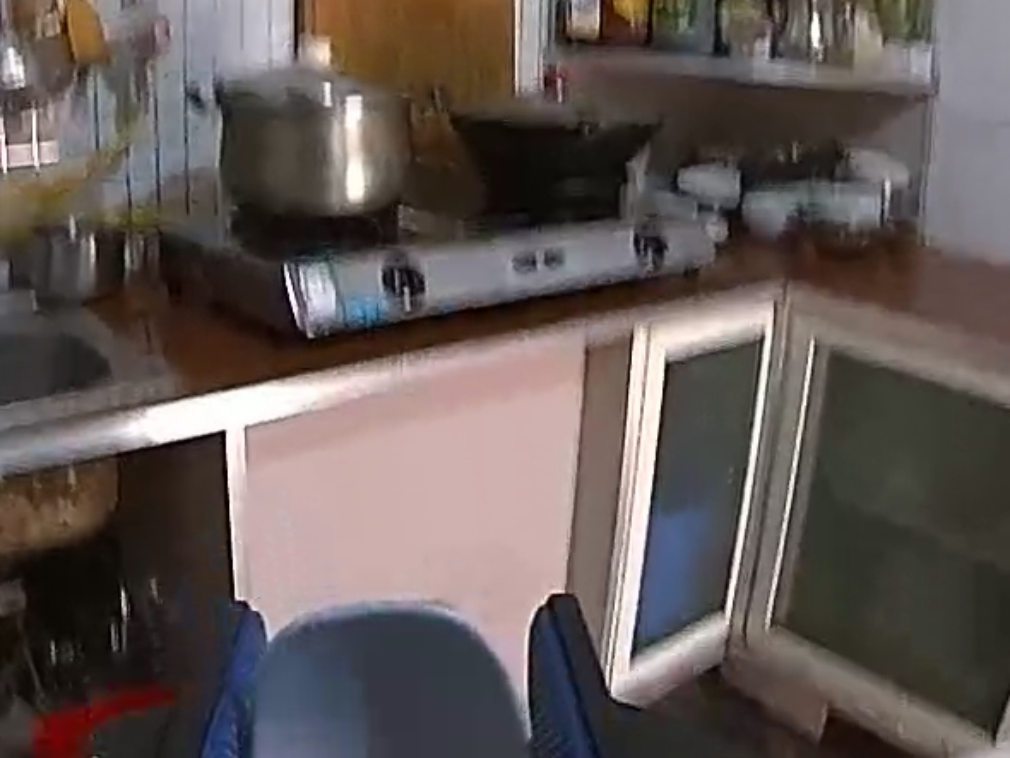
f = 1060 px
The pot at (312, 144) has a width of 0.23 m.
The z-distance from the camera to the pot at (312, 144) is 1.22 m.
